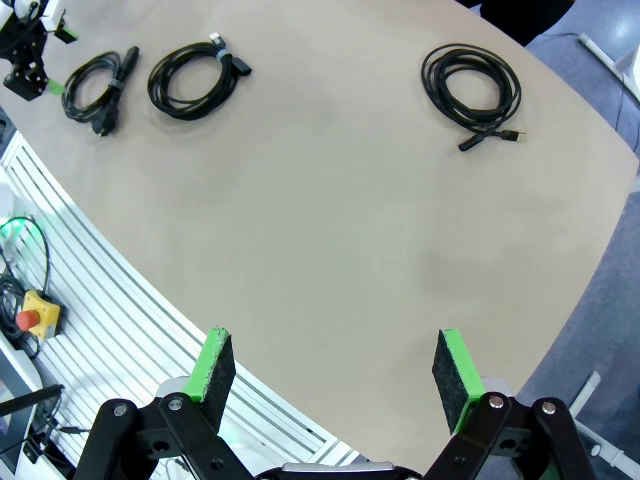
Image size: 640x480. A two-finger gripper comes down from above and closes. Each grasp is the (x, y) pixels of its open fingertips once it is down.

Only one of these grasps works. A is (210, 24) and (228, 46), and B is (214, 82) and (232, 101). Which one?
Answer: B

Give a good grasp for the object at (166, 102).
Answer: [[180, 46], [199, 68]]

